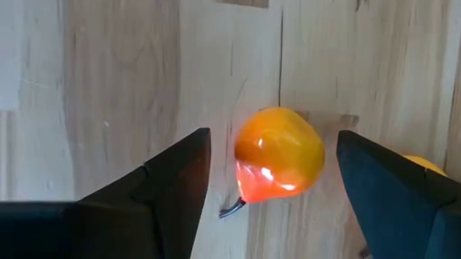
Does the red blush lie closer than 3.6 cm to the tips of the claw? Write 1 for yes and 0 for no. 1
